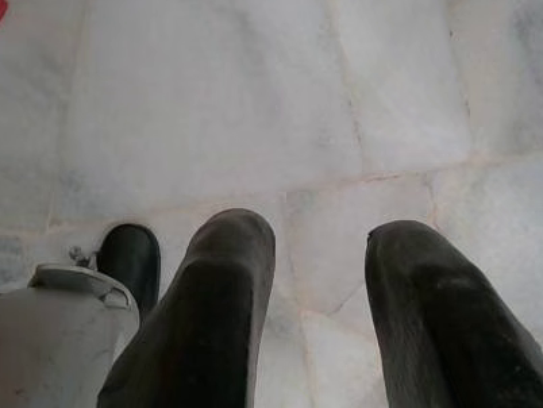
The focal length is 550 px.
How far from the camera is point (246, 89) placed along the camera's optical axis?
0.654 metres

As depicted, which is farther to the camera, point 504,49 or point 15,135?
point 504,49

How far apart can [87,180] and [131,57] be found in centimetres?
15.1

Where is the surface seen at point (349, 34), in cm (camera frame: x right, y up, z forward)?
(9.5, 20.8, 67.3)

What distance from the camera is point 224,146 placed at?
0.651 meters

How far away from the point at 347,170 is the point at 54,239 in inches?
13.94

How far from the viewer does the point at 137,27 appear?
63.5cm

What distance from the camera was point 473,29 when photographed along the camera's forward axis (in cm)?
69.7

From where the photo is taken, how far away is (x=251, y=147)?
65.5 cm

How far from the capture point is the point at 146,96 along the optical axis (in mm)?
637

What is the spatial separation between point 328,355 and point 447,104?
0.349 meters

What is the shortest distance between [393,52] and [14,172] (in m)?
0.473

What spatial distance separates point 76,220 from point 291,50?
1.060 feet

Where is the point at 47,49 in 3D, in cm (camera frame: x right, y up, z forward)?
(-25.5, 17.5, 62.1)

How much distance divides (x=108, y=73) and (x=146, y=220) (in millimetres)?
175

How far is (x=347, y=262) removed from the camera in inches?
26.54

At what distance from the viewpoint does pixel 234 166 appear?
25.68 inches

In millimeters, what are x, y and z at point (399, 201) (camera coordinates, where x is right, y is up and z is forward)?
(159, 2, 684)

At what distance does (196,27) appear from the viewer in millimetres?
645
